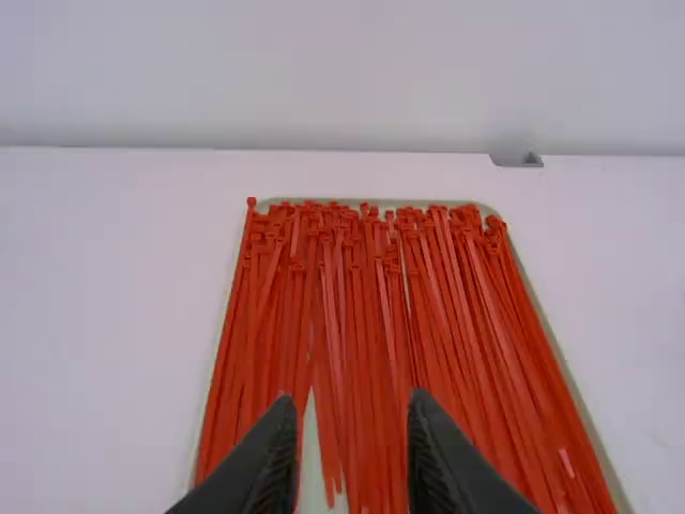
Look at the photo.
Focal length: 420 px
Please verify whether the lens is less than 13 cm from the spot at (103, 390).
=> nope
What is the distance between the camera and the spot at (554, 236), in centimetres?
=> ~43.6 cm
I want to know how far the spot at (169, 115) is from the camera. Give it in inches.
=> ~20.3 in
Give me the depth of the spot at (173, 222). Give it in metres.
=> ~0.419 m
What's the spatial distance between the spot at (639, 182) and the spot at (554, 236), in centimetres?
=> ~18.5 cm
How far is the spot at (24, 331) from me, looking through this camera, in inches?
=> ~12.6 in
